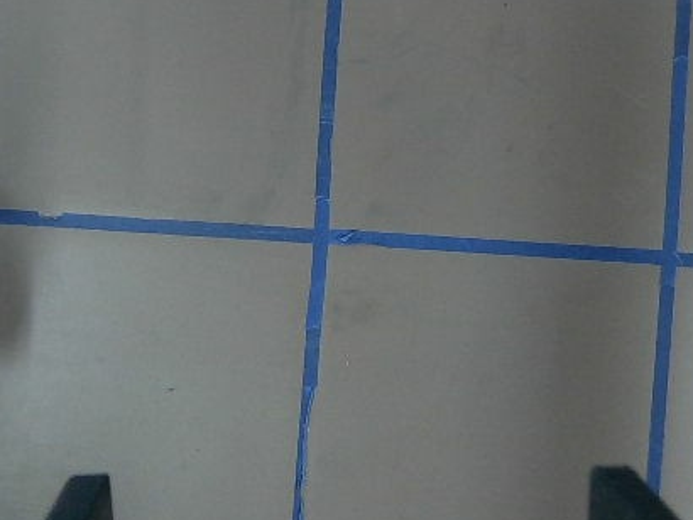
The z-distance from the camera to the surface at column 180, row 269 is 52 cm.
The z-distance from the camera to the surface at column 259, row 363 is 53 cm.
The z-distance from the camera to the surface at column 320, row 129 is 52 cm.
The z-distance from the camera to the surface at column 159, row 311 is 52 cm.
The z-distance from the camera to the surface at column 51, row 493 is 52 cm.
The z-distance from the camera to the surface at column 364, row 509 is 54 cm.
